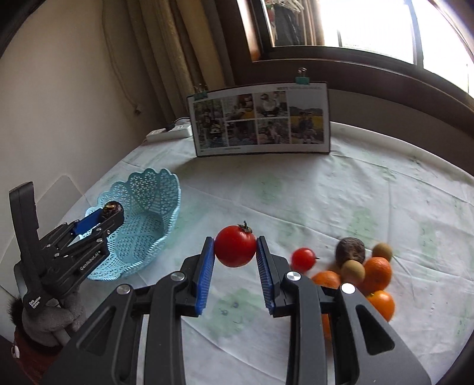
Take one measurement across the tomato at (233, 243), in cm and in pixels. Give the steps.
Real size ≈ 2.8 cm
Edges: (228, 226), (241, 265)
Size in pixels = sqrt((241 - 228)^2 + (265 - 226)^2) = 41 px
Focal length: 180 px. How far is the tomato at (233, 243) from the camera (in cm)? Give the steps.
Distance = focal length * real size / size in pixels = 180 * 2.8 / 41 = 12.3 cm
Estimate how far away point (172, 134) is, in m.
0.53
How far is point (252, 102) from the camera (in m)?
0.33
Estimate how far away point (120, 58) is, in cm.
56.7
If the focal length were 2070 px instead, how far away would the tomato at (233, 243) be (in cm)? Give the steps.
Distance = focal length * real size / size in pixels = 2070 * 2.8 / 41 = 141.4 cm
